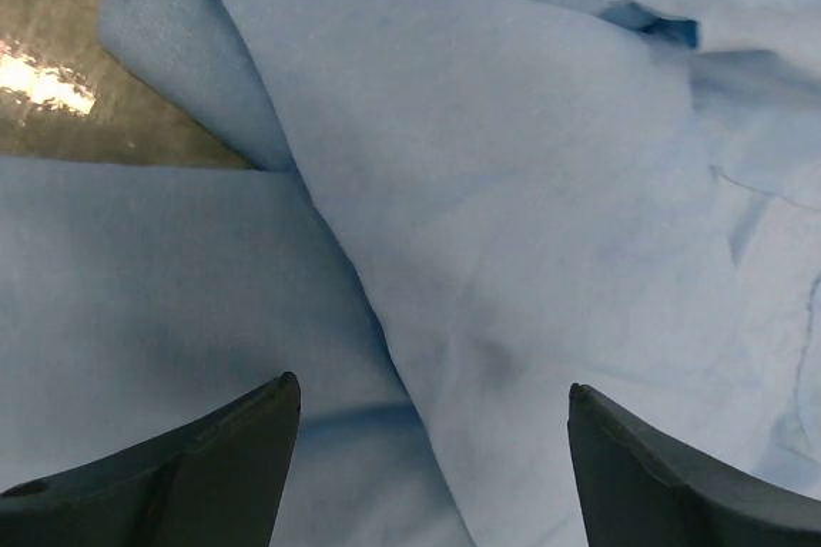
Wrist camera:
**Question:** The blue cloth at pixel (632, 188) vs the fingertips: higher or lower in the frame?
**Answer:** Higher.

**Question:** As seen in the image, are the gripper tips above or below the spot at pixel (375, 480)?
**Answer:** Above.

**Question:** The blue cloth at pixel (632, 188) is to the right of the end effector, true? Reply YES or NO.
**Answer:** YES.

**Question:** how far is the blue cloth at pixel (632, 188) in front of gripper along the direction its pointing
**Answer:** Approx. 4.1 inches.

